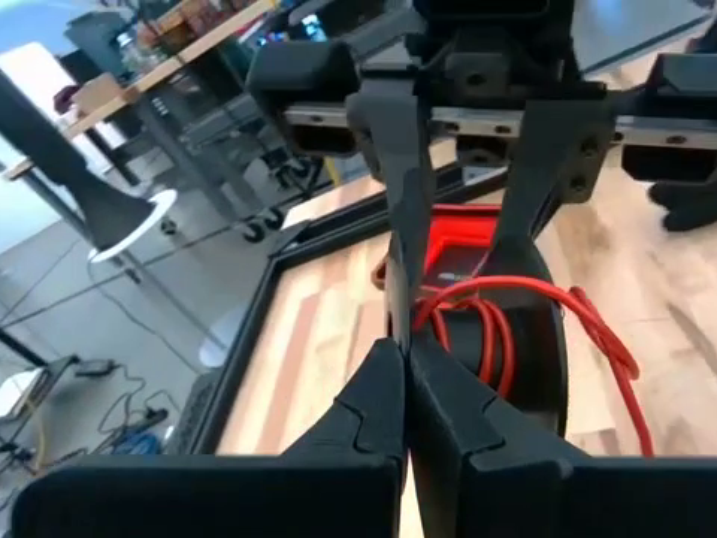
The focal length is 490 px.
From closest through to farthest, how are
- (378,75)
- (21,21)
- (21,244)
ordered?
1. (378,75)
2. (21,21)
3. (21,244)

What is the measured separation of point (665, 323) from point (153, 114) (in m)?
2.455

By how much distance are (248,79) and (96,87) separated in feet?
8.315

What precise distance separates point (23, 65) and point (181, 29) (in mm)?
2951

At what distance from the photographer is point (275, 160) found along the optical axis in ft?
10.206

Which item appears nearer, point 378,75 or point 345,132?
point 378,75

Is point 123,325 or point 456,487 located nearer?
point 456,487

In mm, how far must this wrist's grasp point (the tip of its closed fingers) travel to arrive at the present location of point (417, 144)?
94

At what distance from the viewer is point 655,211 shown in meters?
0.416

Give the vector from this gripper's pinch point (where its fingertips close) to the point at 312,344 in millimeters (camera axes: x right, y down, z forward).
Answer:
(-60, 62, 417)

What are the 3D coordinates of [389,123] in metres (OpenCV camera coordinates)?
(0.011, -0.053, 0.177)

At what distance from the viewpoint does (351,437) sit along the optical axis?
0.061m

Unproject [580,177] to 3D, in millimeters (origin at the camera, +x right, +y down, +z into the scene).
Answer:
(86, -35, 186)

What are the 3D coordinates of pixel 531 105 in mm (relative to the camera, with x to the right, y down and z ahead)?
(58, -55, 163)

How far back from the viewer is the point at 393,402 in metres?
0.071

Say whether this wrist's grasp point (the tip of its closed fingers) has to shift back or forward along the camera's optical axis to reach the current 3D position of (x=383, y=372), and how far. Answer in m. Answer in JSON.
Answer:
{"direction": "back", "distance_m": 0.027}

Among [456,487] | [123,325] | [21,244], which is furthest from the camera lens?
[21,244]

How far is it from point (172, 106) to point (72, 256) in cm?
274.3

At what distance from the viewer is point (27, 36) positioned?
420.8cm

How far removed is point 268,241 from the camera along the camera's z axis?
2.719 m

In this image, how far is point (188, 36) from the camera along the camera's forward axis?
2.165m

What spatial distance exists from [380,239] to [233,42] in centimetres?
221.8

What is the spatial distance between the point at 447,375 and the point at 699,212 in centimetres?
38.9

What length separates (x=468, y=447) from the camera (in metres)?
0.061

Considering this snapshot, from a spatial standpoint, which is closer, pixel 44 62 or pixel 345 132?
pixel 345 132

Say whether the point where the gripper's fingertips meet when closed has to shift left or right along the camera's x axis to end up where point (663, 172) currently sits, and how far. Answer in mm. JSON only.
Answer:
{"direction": "right", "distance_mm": 113}

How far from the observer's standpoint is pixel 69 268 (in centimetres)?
419.1
